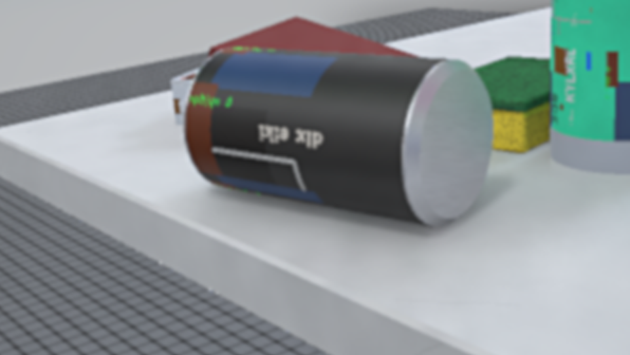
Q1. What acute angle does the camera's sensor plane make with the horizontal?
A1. 73°

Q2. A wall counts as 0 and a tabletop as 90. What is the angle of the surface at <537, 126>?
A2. 0°

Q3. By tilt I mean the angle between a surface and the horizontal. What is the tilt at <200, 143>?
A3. 85°

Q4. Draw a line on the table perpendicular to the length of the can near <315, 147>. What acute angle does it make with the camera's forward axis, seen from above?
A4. 37°

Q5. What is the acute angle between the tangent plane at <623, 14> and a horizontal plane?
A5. 90°

